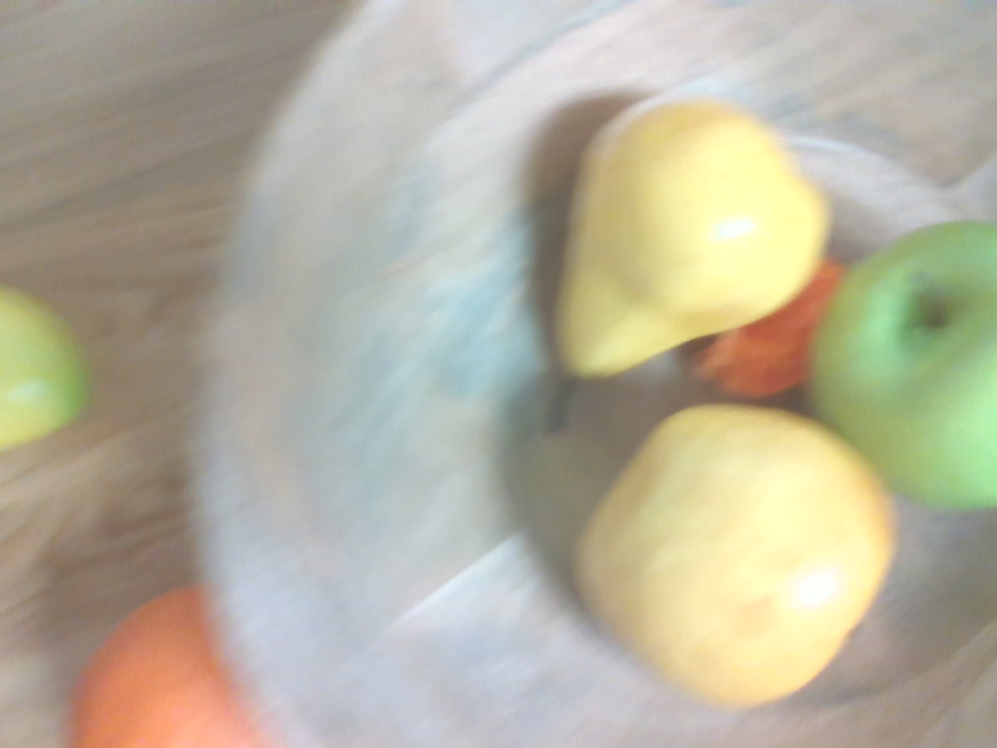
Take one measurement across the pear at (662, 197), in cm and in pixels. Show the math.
Physical span ≈ 6.7 cm
Edge pixels: (630, 111), (713, 332)
Span in the image = sqrt((713 - 630)^2 + (332 - 111)^2) = 236 px
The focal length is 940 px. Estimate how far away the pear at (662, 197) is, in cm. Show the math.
Depth = focal length * physical span / span in the image = 940 * 6.7 / 236 = 26.7 cm
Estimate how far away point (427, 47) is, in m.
0.261
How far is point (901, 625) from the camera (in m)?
0.287
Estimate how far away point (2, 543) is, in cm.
29.9
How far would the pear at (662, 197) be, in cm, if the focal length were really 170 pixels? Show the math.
Depth = focal length * physical span / span in the image = 170 * 6.7 / 236 = 4.8 cm
